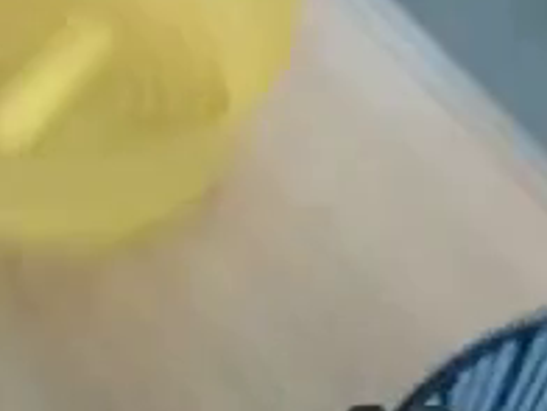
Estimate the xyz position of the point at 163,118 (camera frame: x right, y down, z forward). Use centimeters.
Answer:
(-2.9, -2.2, 24.9)

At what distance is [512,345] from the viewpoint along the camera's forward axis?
0.13 meters

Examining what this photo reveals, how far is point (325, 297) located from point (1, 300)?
0.08 metres

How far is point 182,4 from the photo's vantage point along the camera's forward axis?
26.2cm

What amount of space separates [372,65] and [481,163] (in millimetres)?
45

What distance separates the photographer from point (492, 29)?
152.8cm

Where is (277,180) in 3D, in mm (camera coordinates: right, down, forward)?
(2, -6, 250)

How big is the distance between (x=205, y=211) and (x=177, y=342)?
38mm

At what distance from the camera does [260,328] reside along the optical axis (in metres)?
0.22

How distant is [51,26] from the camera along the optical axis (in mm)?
263

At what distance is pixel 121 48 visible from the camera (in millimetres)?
262

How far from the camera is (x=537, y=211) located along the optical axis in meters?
0.26

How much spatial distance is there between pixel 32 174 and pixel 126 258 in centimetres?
3.4

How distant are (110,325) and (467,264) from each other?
0.10 meters

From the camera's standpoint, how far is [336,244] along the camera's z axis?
0.789ft

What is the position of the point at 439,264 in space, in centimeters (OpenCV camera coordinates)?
(4.5, 1.6, 24.1)

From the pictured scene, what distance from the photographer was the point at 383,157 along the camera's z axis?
10.18 inches
